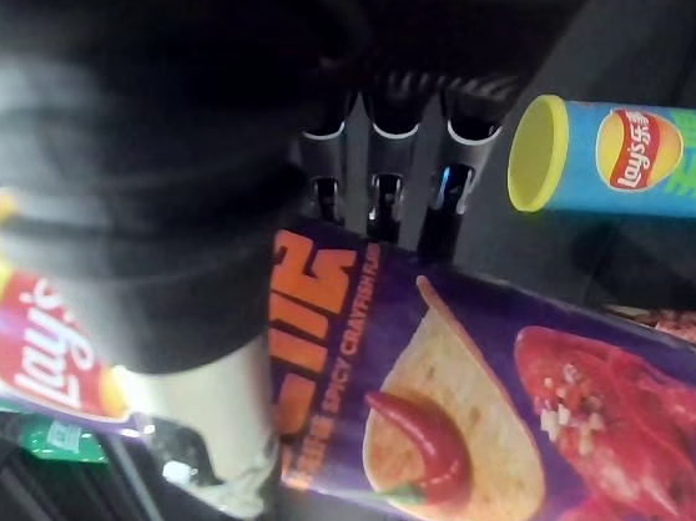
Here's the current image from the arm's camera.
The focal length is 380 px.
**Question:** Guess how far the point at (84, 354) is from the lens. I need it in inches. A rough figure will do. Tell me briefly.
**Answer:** The point at (84, 354) sits about 3 in away.

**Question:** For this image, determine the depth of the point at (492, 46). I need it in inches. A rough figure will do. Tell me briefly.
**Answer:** Roughly 3 in.

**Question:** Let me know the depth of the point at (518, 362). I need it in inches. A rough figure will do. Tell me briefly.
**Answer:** Its depth is about 4 in.

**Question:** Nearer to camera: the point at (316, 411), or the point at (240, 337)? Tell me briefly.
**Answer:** The point at (240, 337) is closer.

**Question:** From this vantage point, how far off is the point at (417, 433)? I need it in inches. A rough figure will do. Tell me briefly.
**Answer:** Its depth is about 3 in.

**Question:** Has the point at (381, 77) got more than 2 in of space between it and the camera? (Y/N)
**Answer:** Y

